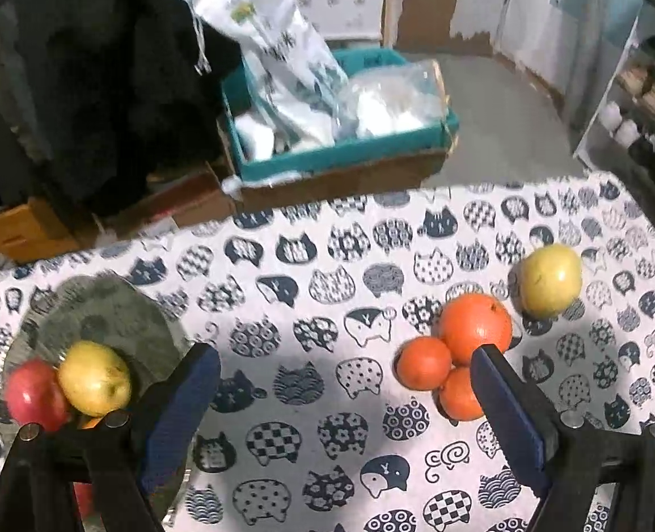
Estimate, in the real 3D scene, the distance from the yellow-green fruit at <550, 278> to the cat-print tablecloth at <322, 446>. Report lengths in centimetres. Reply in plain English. The yellow-green fruit at <550, 278> and the cat-print tablecloth at <322, 446> sit about 24.9 centimetres from each other.
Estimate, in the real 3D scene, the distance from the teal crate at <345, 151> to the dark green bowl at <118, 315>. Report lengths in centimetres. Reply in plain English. The teal crate at <345, 151> and the dark green bowl at <118, 315> sit about 35.2 centimetres from each other.
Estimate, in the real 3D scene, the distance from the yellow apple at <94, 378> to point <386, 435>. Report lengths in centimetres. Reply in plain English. The yellow apple at <94, 378> and point <386, 435> sit about 23.4 centimetres from each other.
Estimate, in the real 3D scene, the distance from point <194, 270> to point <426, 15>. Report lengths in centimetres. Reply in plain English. Point <194, 270> and point <426, 15> sit about 162.6 centimetres from each other.
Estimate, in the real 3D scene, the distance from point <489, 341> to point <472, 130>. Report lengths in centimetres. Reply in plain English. Point <489, 341> and point <472, 130> sit about 105.8 centimetres from each other.
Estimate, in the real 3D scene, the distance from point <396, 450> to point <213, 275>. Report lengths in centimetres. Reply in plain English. Point <396, 450> and point <213, 275> sit about 21.7 centimetres from each other.
